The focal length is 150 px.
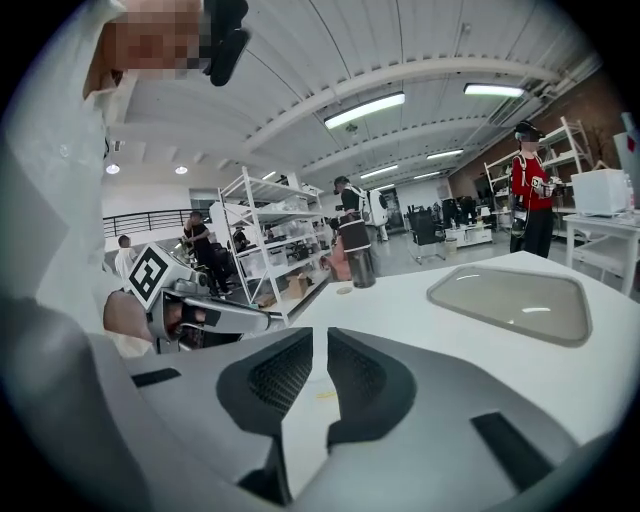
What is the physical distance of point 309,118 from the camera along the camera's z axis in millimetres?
2020

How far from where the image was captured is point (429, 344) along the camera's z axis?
197 mm

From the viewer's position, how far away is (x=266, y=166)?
2.774m

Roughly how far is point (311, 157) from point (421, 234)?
122.00 inches

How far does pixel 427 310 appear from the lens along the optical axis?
0.280m

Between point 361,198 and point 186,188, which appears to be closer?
point 361,198

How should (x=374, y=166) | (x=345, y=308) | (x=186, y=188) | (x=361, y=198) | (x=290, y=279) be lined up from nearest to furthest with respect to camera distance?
(x=345, y=308) < (x=361, y=198) < (x=290, y=279) < (x=374, y=166) < (x=186, y=188)

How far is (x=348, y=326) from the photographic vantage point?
0.320 metres

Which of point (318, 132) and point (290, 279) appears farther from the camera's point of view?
point (318, 132)

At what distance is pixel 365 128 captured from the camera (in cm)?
253.3

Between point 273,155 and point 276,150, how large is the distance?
0.137m

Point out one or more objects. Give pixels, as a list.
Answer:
- dish (510, 301)

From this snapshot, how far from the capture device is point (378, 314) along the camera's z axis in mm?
332

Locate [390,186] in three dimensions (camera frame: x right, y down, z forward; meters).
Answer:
(2.518, -2.409, 4.771)

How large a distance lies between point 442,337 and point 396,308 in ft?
0.447

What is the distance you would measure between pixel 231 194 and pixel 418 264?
3.424m

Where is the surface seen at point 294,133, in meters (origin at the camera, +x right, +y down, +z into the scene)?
(-0.454, -2.251, 2.342)

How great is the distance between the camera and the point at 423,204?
180.76 inches
